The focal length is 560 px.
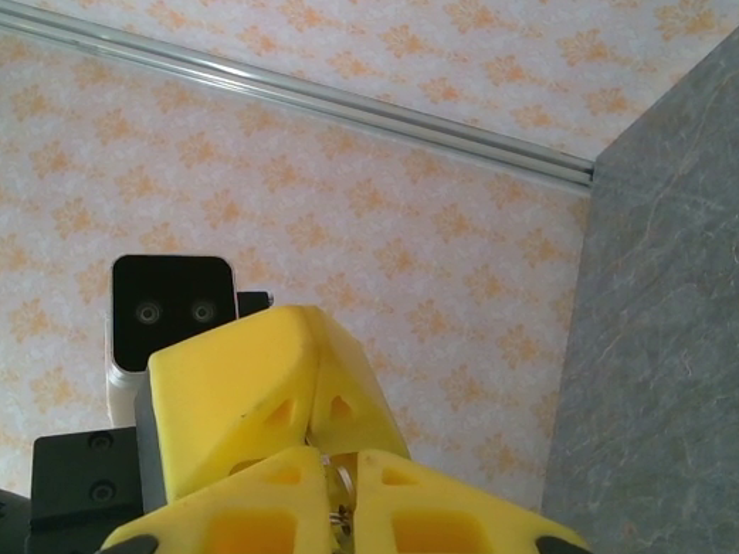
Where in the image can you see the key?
[339, 509]

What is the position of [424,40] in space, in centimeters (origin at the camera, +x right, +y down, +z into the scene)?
(6.3, -27.3, 63.5)

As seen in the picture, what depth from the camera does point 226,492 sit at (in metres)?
0.074

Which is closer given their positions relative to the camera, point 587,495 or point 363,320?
point 587,495

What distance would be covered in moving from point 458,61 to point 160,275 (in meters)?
0.563

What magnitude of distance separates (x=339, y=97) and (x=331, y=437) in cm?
72.2

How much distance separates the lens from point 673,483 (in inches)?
16.16

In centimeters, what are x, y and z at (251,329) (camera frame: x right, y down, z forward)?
(-2.3, 1.0, 10.6)

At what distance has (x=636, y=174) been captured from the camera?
604 millimetres

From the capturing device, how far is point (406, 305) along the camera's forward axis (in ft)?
2.419

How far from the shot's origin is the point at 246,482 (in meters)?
0.077

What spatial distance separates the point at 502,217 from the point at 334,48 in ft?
1.050

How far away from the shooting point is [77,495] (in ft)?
0.456

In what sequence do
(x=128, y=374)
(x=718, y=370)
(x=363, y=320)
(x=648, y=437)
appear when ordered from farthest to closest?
(x=363, y=320), (x=648, y=437), (x=718, y=370), (x=128, y=374)

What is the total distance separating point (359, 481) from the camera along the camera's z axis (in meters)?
0.078

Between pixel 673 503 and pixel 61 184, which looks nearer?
pixel 673 503

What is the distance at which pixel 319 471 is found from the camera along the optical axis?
0.082 meters

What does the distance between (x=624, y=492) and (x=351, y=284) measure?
396mm
